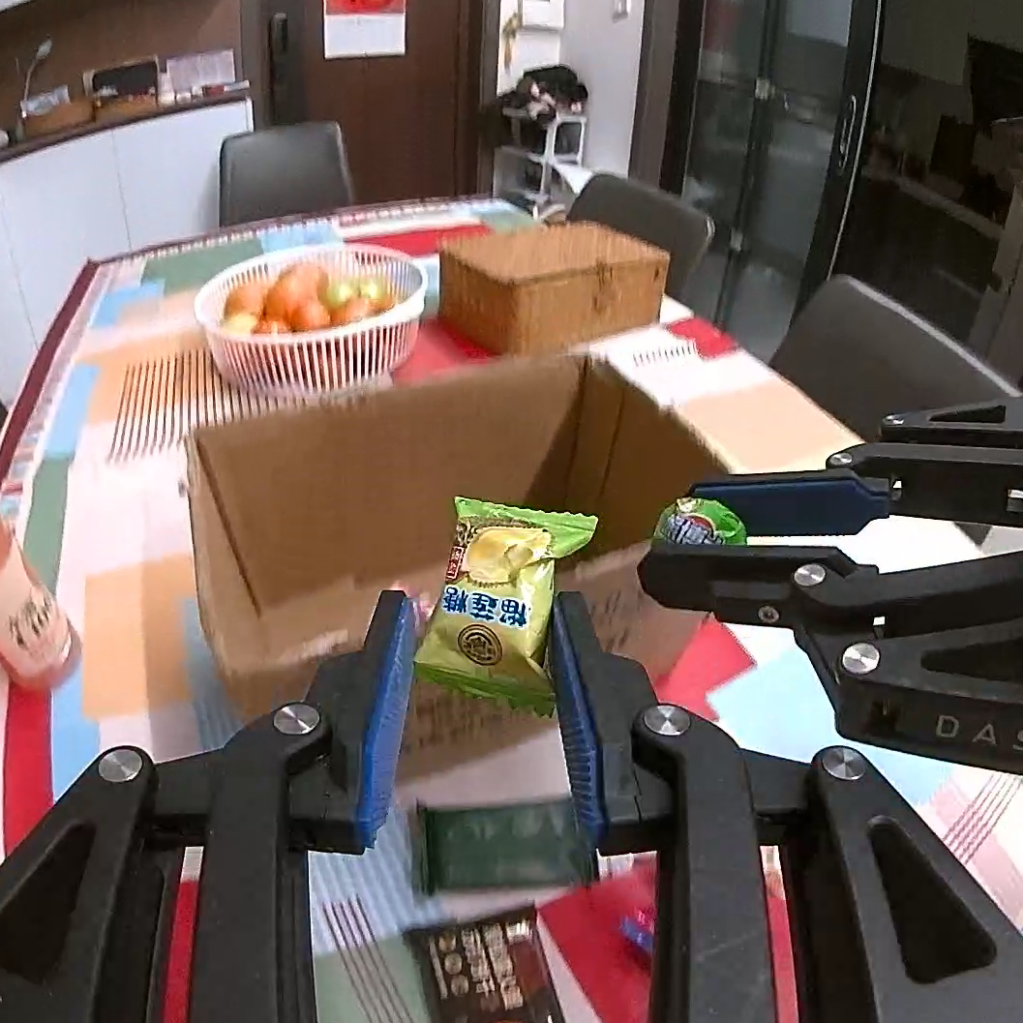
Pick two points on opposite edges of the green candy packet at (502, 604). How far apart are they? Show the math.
Actual size: about 4.3 cm
Opposite edges: (482, 699), (523, 508)
Apparent size = sqrt((523 - 482)^2 + (699 - 508)^2) = 195 px
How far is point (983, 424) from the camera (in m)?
0.13
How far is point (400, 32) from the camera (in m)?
1.95
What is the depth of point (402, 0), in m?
1.86
